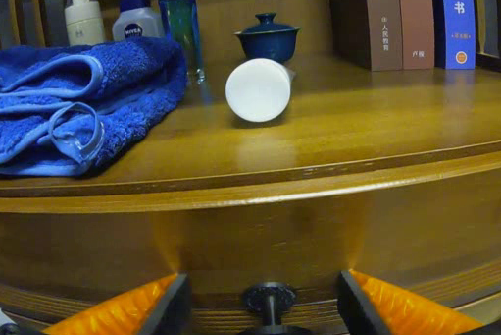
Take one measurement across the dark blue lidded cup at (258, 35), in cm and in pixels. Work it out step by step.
Physical size ≈ 6.4 cm
Edge pixels: (237, 33), (296, 41)
Apparent size = √((296 − 237)² + (41 − 33)²) = 60 px
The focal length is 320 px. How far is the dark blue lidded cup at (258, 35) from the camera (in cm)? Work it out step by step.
Depth = focal length × physical size / apparent size = 320 × 6.4 / 60 = 34.1 cm
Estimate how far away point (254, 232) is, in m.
0.12
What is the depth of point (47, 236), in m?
0.12
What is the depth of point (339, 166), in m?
0.13
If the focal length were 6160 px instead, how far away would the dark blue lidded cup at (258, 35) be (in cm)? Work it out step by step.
Depth = focal length × physical size / apparent size = 6160 × 6.4 / 60 = 657.1 cm
